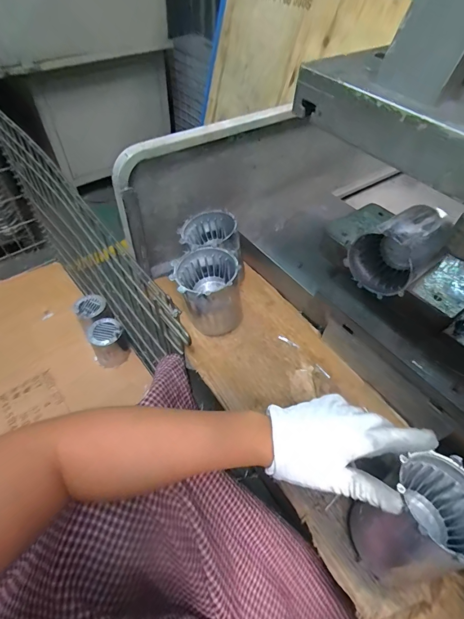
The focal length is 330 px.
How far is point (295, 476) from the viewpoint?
328 millimetres

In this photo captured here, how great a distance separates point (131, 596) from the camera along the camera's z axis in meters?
0.336

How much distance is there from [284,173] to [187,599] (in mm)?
709

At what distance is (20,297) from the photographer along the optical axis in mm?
1196

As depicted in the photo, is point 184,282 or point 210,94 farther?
point 210,94

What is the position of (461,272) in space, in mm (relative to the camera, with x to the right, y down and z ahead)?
(320, -51, 463)

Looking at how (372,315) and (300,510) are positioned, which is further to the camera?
(372,315)

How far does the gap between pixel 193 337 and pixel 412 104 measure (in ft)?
1.316

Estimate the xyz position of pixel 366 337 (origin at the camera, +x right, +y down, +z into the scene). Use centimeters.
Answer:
(18.9, 3.9, 46.9)

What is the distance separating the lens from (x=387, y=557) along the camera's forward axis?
1.108 feet

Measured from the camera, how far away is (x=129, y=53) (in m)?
1.642

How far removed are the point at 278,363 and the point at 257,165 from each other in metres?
0.385

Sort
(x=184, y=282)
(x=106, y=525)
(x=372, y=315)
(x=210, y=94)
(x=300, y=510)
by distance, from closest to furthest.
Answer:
1. (x=106, y=525)
2. (x=300, y=510)
3. (x=372, y=315)
4. (x=184, y=282)
5. (x=210, y=94)

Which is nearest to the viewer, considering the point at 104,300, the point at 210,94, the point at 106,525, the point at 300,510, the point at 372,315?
the point at 106,525

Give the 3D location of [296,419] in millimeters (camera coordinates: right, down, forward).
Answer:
(68, 117, 352)

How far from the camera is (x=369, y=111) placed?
0.262 meters

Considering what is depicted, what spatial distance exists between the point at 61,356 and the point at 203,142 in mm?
812

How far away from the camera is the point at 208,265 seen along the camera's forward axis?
53.8 centimetres

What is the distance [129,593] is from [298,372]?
1.090 ft

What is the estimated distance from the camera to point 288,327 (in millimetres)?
576

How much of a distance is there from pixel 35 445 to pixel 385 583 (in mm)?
377

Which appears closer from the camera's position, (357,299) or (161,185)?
(357,299)

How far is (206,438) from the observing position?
0.329 m
